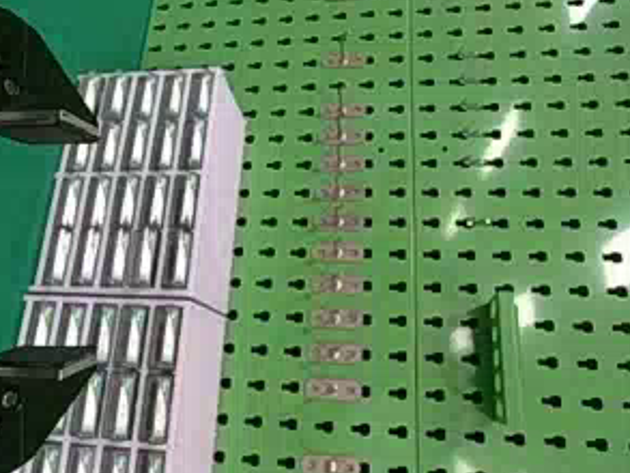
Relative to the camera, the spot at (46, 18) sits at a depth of 612 millimeters.
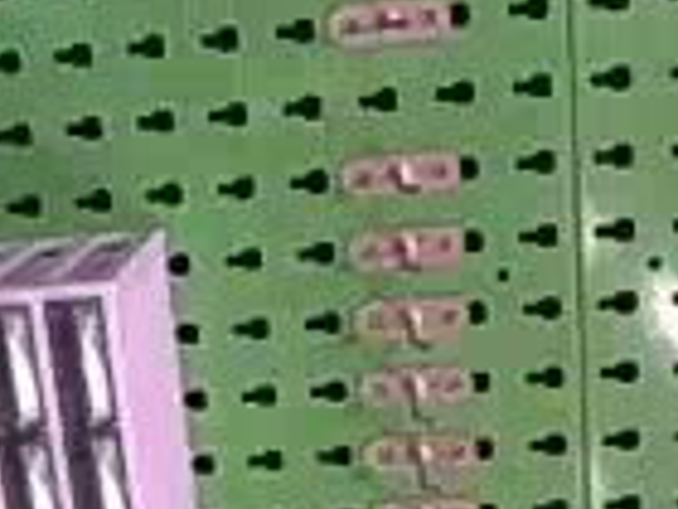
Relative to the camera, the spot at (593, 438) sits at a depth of 747 millimeters.
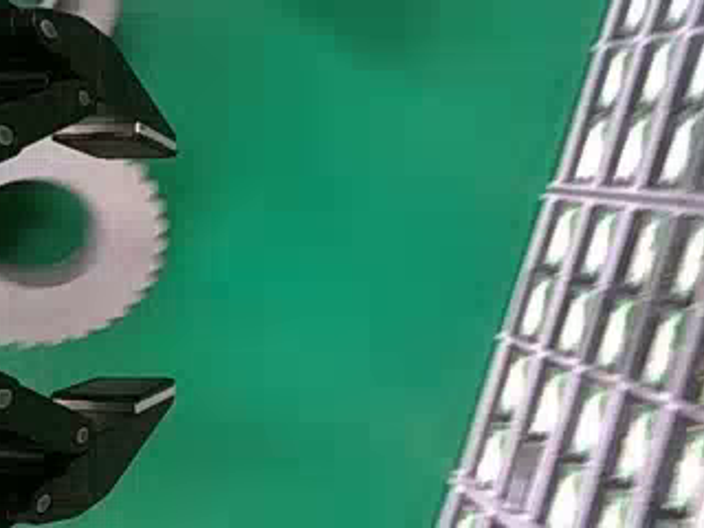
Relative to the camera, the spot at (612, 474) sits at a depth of 392 millimeters.
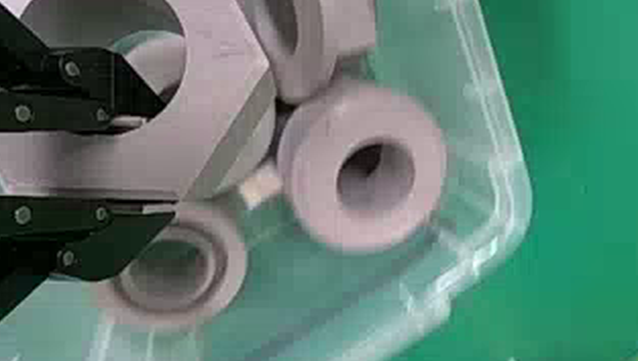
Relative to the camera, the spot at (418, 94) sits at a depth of 276 millimeters.
